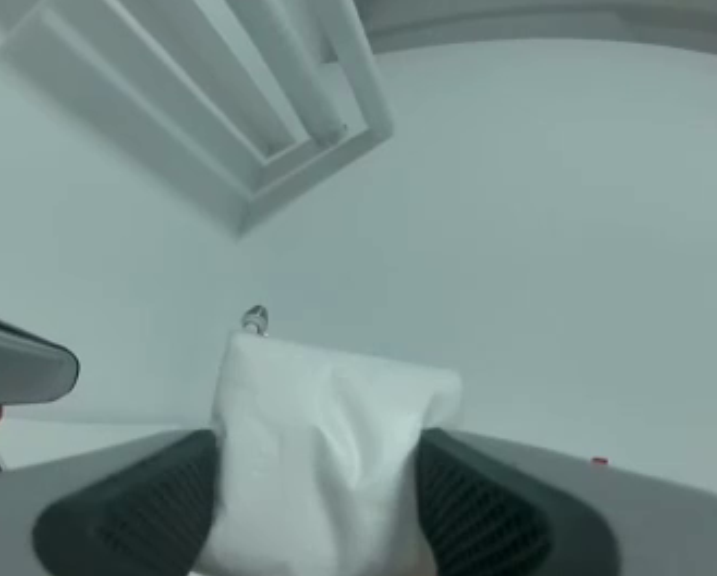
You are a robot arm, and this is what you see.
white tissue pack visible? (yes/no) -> Yes.
